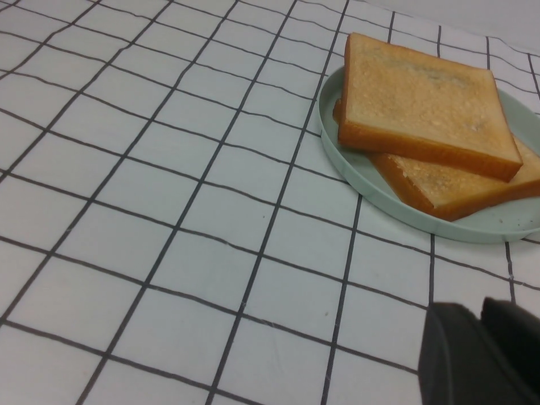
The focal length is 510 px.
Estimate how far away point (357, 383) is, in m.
0.229
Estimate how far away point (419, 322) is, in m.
0.260
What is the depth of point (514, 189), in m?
0.326
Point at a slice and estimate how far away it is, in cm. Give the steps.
Pixel: (421, 103)
Endpoints: (343, 88), (507, 123)
Apparent size = √((507 − 343)² + (123 − 88)²) = 168 px
Real size ≈ 11.3 cm
Distance = focal length × real size / apparent size = 510 × 11.3 / 168 = 34.3 cm
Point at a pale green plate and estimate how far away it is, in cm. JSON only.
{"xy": [510, 221], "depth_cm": 32.6}
